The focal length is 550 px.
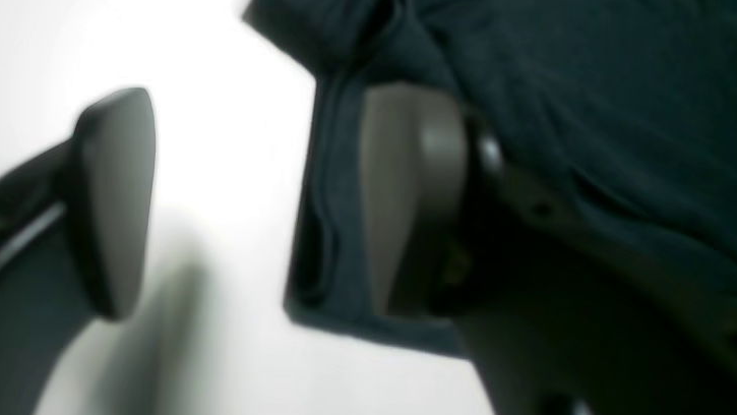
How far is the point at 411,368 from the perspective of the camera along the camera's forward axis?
0.611 feet

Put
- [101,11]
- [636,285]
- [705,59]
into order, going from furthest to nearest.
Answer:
[705,59] > [101,11] > [636,285]

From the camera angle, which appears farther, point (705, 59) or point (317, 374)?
point (705, 59)

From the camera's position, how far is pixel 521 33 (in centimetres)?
23.5

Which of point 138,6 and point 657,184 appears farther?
point 657,184

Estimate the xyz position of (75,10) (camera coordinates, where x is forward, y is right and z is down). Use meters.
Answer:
(0.140, -0.082, -0.055)

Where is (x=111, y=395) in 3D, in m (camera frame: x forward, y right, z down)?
(0.133, -0.065, 0.047)

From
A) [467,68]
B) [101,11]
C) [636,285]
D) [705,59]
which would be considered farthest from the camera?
[705,59]

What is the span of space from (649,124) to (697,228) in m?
0.05

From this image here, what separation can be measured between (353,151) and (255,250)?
0.04 meters

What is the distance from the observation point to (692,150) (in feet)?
0.93

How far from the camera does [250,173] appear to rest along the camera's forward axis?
0.537 feet

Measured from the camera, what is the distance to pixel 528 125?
0.684ft

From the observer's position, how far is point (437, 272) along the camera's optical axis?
0.301 feet

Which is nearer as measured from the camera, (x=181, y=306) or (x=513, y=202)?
(x=513, y=202)

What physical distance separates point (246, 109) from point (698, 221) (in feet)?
0.69

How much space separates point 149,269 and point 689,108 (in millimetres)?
263

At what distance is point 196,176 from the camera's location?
0.15m

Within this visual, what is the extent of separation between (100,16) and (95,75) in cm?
1.8

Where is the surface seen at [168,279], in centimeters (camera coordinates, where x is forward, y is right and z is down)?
(14.5, -5.5, 2.0)

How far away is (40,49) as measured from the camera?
13.3 cm

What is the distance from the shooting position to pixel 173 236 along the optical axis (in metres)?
0.15

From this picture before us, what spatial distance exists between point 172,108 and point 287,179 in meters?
0.04
